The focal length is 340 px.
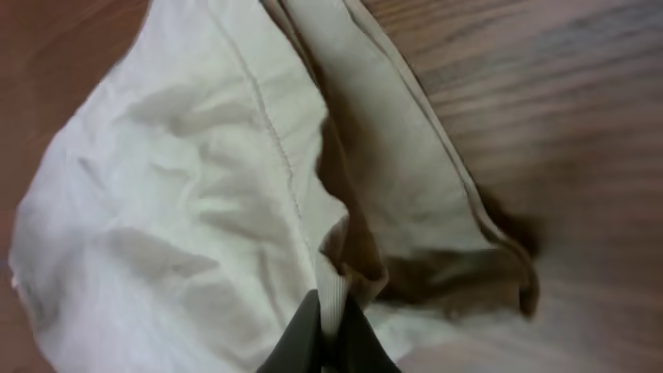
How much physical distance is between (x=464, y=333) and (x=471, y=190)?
7.6 centimetres

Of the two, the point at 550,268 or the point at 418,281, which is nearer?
the point at 550,268

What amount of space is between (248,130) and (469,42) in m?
0.137

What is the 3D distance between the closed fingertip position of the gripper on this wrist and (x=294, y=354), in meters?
0.036

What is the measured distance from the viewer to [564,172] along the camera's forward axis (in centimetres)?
14.2

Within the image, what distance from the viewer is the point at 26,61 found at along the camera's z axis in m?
0.413

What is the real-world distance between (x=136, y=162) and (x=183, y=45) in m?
0.107

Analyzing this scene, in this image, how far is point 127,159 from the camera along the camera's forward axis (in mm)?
282

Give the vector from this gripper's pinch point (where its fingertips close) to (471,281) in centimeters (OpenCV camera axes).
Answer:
(7.1, 1.2, 6.9)

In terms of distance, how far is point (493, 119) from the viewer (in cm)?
15.2

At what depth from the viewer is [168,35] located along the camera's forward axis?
240 millimetres

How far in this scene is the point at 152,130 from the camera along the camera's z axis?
26.1 centimetres

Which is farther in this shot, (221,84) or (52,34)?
(52,34)

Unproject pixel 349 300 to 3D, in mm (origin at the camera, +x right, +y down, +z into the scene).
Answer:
(5, 28, 82)

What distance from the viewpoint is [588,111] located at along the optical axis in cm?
13.3

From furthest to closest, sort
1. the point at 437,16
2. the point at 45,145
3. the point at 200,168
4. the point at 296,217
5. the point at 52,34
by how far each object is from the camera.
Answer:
the point at 45,145
the point at 52,34
the point at 200,168
the point at 296,217
the point at 437,16

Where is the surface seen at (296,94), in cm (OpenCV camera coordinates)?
(-1.8, -5.2, 19.5)

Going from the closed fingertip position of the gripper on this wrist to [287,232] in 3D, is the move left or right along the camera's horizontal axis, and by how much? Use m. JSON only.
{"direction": "left", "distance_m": 0.026}

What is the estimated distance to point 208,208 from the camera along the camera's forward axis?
243mm

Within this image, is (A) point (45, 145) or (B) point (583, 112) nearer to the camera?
(B) point (583, 112)

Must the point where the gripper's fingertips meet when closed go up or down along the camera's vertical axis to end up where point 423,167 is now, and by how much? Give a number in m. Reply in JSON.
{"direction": "up", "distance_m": 0.044}

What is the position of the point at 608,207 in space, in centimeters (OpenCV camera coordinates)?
(11.4, 0.9, 13.6)

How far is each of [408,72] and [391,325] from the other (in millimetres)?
136

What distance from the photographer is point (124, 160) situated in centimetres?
28.5

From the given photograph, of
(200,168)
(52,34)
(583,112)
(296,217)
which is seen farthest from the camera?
(52,34)

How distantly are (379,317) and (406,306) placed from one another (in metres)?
0.018

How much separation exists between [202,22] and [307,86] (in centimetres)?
9.3
